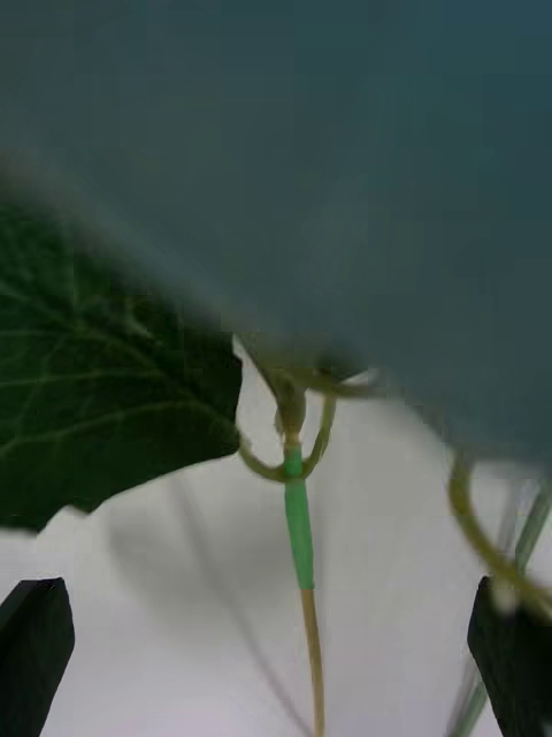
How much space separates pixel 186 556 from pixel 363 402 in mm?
73

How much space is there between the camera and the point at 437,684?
18.6 centimetres

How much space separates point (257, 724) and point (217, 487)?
4.29 inches

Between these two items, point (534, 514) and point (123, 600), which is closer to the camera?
point (123, 600)

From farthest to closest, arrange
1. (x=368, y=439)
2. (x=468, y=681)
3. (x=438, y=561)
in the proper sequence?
(x=468, y=681) > (x=438, y=561) > (x=368, y=439)

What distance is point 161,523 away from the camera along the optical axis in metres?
0.14

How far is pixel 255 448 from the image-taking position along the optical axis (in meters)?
0.13

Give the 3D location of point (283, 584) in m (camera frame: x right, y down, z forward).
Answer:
(0.003, 0.073, 0.152)

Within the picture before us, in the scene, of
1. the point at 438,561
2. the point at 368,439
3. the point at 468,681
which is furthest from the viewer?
the point at 468,681

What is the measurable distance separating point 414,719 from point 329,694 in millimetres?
47

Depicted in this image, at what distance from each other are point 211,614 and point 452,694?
119 mm

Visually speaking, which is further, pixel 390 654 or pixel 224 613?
pixel 390 654

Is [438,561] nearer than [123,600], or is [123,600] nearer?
[123,600]

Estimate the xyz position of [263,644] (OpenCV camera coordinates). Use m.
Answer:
(-0.003, 0.098, 0.160)

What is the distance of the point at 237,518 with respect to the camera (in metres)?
0.14

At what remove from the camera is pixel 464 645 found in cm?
18.1

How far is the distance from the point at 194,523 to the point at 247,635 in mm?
52

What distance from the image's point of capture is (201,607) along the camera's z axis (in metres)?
0.15

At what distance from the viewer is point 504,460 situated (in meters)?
0.15

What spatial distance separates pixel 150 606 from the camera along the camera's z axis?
145 millimetres

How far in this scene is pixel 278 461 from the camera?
13.7 cm

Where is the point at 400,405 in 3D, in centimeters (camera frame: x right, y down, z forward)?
(3.9, 1.1, 13.9)

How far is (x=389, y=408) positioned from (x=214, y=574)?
77 mm
